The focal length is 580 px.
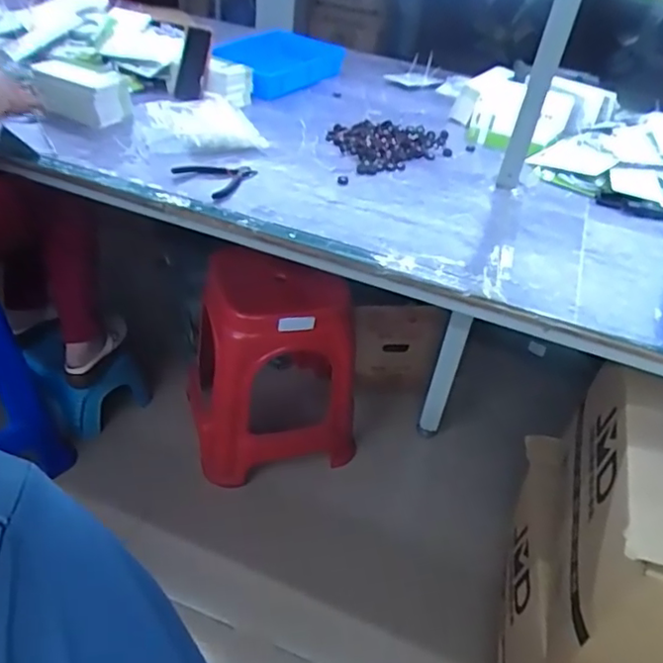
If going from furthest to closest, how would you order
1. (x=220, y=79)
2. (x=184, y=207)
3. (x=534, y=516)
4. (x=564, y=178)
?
(x=220, y=79)
(x=564, y=178)
(x=534, y=516)
(x=184, y=207)

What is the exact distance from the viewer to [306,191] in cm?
110.7

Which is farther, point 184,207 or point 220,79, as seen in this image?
point 220,79

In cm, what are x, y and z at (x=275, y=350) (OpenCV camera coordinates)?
(-12.2, 4.2, 127.3)

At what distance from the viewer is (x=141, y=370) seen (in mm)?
1618

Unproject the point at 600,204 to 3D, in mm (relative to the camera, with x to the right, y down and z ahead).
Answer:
(544, -258, 1183)

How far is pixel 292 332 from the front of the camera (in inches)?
49.31

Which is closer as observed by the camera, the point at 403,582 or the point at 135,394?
the point at 403,582

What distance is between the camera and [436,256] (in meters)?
0.934

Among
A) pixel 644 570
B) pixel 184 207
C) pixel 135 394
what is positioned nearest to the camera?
pixel 644 570

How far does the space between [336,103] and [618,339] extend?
1.036 metres

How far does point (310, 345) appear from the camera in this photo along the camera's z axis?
4.298 feet

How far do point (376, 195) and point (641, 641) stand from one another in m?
0.799

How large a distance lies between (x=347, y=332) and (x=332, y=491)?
0.420 metres

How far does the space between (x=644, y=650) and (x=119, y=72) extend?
1.483 m

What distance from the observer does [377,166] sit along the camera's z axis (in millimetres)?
1189

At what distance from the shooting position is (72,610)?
0.654 feet

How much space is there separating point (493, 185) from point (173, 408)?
38.53 inches

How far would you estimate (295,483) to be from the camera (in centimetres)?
145.7

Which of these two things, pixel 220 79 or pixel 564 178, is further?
pixel 220 79

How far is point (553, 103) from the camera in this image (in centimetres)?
133.6

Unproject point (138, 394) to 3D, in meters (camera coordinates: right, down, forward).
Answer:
(-0.513, 0.167, 1.548)

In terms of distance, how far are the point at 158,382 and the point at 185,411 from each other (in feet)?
0.502
